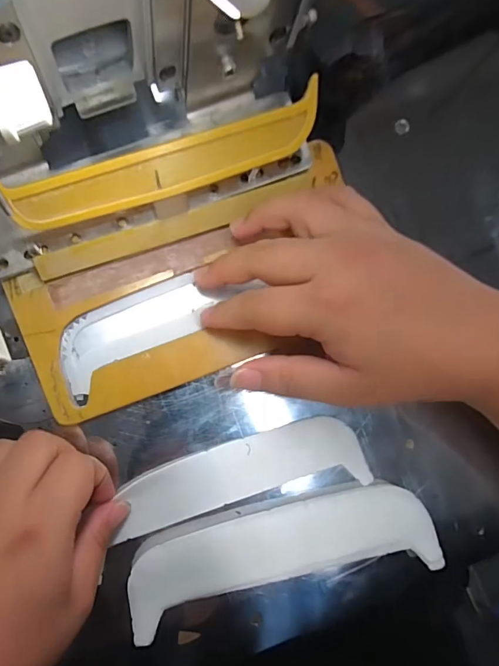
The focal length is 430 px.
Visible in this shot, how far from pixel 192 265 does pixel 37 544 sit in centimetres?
18.5

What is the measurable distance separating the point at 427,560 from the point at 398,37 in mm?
319

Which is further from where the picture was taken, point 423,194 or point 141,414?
point 423,194

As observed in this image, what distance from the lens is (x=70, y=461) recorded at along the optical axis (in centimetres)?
21.8

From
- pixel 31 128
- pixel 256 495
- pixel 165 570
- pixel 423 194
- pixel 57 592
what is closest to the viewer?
pixel 31 128

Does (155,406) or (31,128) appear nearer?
(31,128)

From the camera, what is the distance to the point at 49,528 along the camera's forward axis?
7.26 inches

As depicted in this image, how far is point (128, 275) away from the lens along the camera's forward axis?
0.277 m

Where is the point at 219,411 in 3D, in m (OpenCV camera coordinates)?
(-0.022, 0.054, 0.280)

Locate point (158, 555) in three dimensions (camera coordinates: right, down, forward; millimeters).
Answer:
(-57, 139, 246)

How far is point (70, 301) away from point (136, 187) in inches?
3.15

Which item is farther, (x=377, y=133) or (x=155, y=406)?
(x=377, y=133)

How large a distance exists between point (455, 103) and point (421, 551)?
0.977 ft

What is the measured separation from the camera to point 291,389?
23.9 centimetres

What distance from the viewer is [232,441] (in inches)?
10.84

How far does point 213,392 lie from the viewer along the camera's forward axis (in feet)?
0.920

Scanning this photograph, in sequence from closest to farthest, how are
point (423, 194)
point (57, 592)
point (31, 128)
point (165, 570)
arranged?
point (31, 128), point (57, 592), point (165, 570), point (423, 194)

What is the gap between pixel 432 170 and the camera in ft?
1.083

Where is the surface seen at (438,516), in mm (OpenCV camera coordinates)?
(126, 127, 299)

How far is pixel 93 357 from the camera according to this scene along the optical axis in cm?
26.6

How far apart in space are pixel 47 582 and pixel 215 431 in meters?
0.132

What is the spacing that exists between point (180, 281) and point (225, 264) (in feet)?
0.135

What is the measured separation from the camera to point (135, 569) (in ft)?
0.797
